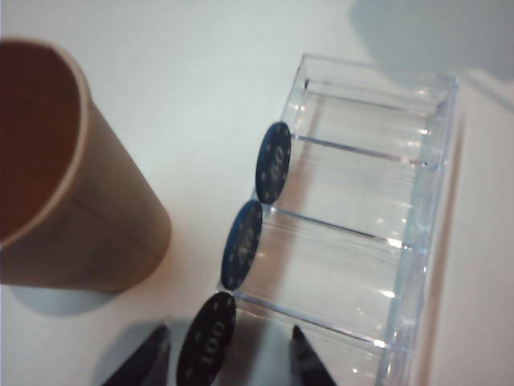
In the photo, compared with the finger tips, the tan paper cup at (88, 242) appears higher.
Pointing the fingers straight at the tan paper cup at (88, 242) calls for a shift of 4.4 cm to the left and 1.2 cm up.
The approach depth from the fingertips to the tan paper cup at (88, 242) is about 2.6 cm.
